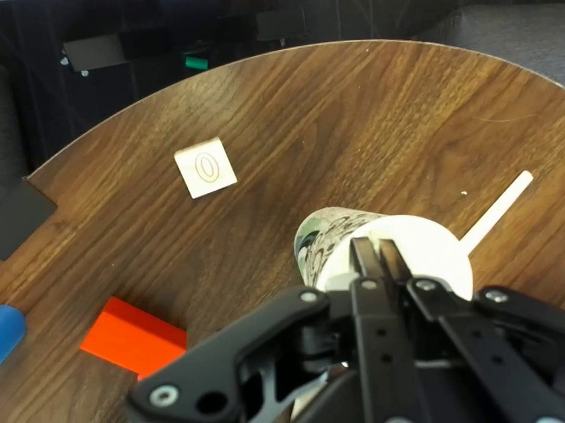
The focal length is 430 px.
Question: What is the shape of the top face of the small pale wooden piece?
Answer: Roughly square

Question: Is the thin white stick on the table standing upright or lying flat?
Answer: Lying flat

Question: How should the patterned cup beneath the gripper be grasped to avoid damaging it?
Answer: Gently, without squeezing hard

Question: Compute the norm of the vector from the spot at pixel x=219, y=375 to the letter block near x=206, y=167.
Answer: about 20.0 centimeters

